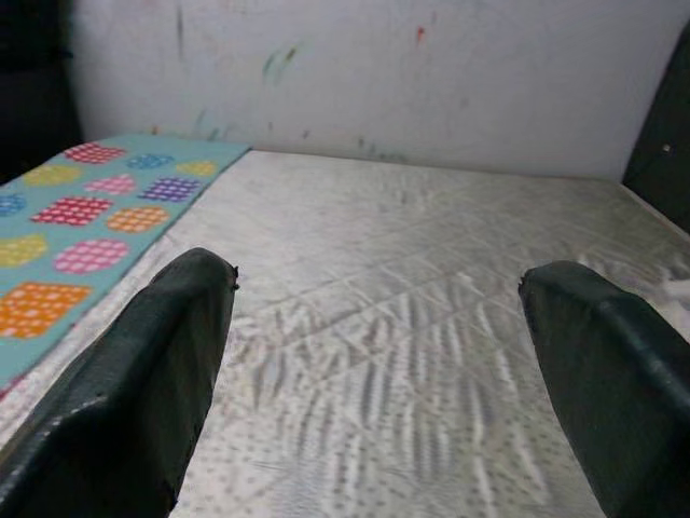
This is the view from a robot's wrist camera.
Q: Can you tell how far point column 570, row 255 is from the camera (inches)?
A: 39.1 in
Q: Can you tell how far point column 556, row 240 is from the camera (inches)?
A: 41.5 in
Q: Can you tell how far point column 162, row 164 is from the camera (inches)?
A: 51.1 in
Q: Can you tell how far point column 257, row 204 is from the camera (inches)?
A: 44.0 in
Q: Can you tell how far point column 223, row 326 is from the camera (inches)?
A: 3.7 in
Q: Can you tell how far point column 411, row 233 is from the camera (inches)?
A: 40.6 in
